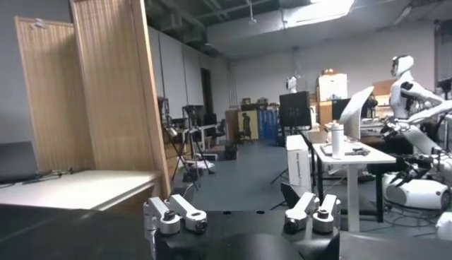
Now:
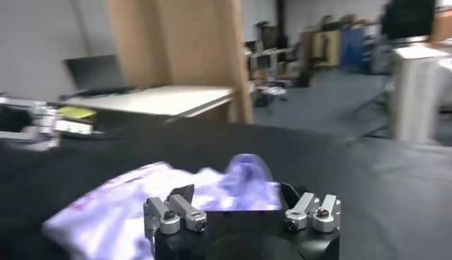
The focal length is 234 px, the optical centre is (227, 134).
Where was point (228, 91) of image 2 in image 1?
[149, 177]
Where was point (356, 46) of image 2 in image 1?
[271, 124]
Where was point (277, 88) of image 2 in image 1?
[205, 162]
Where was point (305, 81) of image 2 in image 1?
[231, 154]
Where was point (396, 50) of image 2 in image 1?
[287, 138]
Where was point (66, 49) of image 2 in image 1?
out of view
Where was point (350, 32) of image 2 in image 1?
[266, 112]
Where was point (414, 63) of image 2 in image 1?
[291, 153]
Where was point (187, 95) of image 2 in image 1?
[107, 182]
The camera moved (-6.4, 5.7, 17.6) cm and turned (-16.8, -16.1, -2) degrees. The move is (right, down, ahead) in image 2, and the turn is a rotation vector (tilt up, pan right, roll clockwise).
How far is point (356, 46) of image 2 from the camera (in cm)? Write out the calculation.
Same point in image 1: (271, 124)
Lens distortion: small
Corrected for the turn = (271, 124) rotated by (16.8, 16.1, 2) degrees = (352, 50)
Parallax in x = 352 − 356 = -4 px, too small to triangulate
Estimated depth ≈ 698.2 cm
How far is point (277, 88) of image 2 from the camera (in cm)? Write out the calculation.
Same point in image 1: (205, 162)
Lens distortion: small
Corrected for the turn = (205, 162) rotated by (16.8, 16.1, 2) degrees = (272, 93)
Parallax in x = 272 − 277 = -5 px, too small to triangulate
Estimated depth ≈ 462.8 cm
